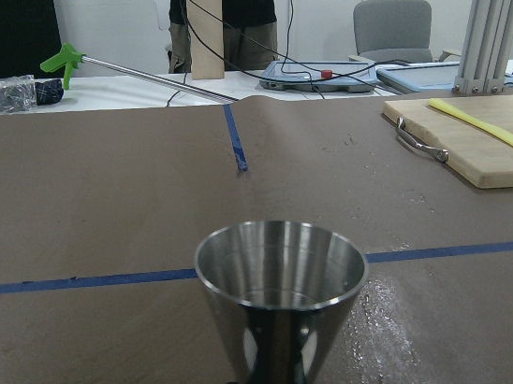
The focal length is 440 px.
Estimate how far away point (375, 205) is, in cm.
38.4
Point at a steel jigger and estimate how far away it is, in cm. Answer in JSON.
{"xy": [284, 281], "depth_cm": 19.8}
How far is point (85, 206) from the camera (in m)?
0.393
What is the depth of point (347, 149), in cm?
49.5
